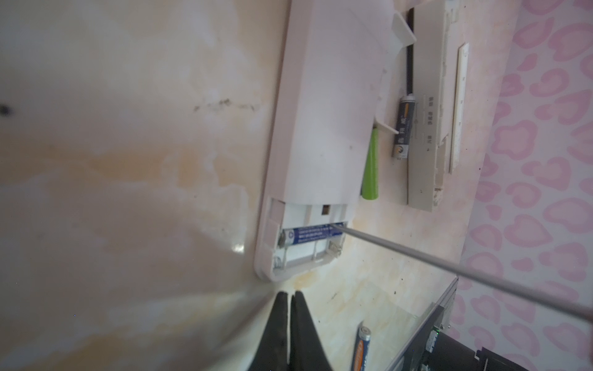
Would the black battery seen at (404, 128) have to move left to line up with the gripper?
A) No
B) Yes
B)

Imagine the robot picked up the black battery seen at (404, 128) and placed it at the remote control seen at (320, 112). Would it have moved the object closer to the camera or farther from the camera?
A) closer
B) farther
A)

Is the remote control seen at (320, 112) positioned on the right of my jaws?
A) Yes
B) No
A)

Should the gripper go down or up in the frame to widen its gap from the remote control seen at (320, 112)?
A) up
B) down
B)

